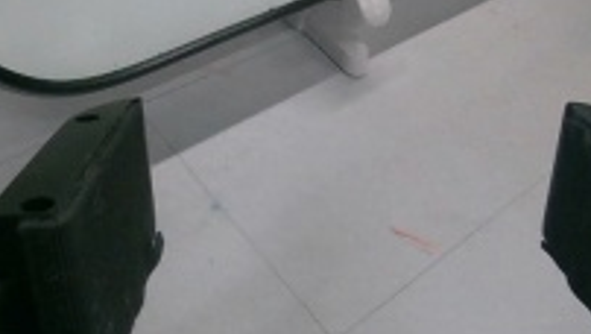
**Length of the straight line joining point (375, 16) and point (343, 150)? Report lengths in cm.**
roughly 4.3 cm

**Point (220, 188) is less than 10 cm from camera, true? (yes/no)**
no

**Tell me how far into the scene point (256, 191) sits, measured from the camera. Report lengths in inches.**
roughly 7.2 in

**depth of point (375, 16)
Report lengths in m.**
roughly 0.198 m

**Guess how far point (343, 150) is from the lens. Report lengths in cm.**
roughly 19.9 cm

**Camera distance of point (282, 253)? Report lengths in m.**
roughly 0.172 m

